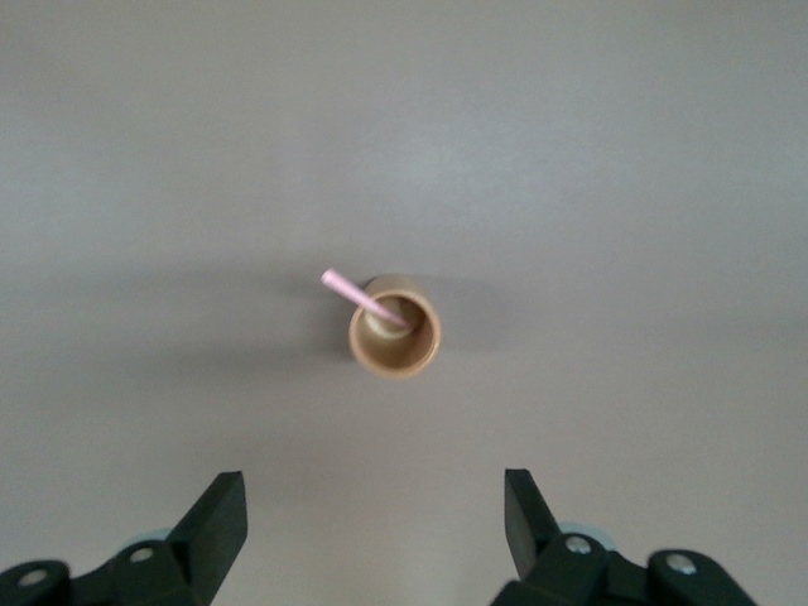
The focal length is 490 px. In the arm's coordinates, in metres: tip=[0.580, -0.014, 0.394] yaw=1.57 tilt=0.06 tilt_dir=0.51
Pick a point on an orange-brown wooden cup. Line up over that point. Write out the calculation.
Orange-brown wooden cup: pixel (395, 333)
Where the gripper would land: (382, 314)
Offset right in the image ~ 0.014 m
Offset up in the image ~ -0.038 m
Image right, in the arm's axes = (cos(yaw), sin(yaw)) = (cos(1.57), sin(1.57)) = (0.001, 1.000)
Image up, in the arm's axes = (-sin(yaw), cos(yaw)) = (-1.000, 0.001)
Move = offset right * image right + offset up * image up = 0.014 * (0.001, 1.000) + (-0.038) * (-1.000, 0.001) = (0.038, 0.014) m
Target = tip + move = (0.580, -0.014) + (0.038, 0.014) = (0.618, 0.000) m
Length of the move = sqrt(0.038**2 + 0.014**2) = 0.040 m
Lined up before the move (within 0.02 m)? 0.040 >= 0.02, so no
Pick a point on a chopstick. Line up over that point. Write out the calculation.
Chopstick: pixel (365, 298)
Where the gripper would land: (382, 314)
Offset right in the image ~ -0.013 m
Offset up in the image ~ 0.023 m
Image right, in the arm's axes = (cos(yaw), sin(yaw)) = (cos(1.57), sin(1.57)) = (0.001, 1.000)
Image up, in the arm's axes = (-sin(yaw), cos(yaw)) = (-1.000, 0.001)
Move = offset right * image right + offset up * image up = -0.013 * (0.001, 1.000) + 0.023 * (-1.000, 0.001) = (-0.023, -0.013) m
Target = tip + move = (0.580, -0.014) + (-0.023, -0.013) = (0.557, -0.027) m
Length of the move = sqrt((-0.023)**2 + (-0.013)**2) = 0.026 m
Lined up before the move (within 0.02 m)? 0.026 >= 0.02, so no
